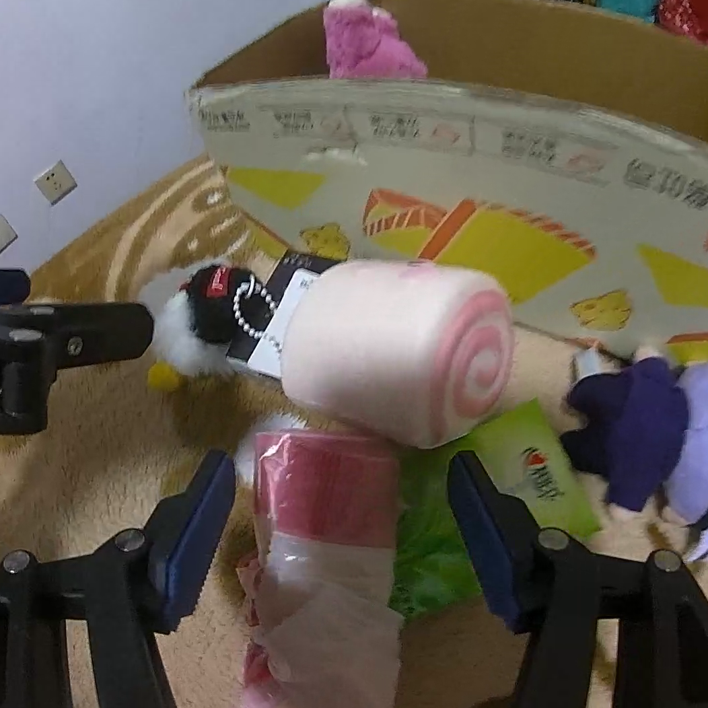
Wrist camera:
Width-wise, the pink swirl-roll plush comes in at 5.1 centimeters.
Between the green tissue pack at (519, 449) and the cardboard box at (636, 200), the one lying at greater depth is the green tissue pack.
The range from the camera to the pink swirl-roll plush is 10.7 centimeters.
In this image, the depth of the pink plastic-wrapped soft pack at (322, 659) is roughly 8.2 centimeters.
